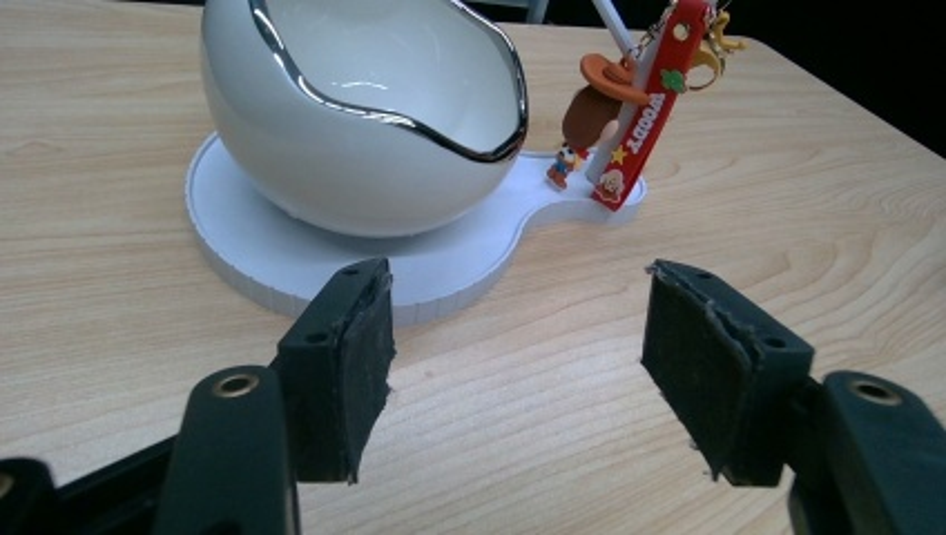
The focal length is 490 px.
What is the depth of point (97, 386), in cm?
17.0
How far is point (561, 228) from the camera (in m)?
0.284
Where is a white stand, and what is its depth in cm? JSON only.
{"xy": [277, 257], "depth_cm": 20.8}
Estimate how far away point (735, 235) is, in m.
0.317
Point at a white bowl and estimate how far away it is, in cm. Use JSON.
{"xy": [367, 90], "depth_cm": 24.6}
